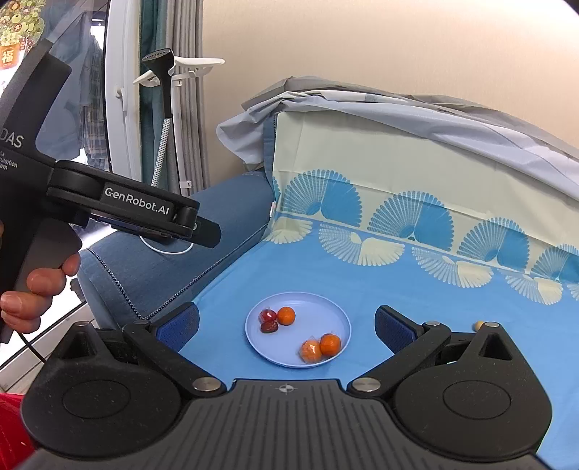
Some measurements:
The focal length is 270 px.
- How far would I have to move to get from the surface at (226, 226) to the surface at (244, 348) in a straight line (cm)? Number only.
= 32.4
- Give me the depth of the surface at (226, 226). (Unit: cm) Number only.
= 67.6
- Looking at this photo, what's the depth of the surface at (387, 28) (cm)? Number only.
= 68.8
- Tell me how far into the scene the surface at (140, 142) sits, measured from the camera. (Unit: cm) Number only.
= 98.8
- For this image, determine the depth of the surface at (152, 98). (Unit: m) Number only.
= 0.879
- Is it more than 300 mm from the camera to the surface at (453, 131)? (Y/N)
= Y
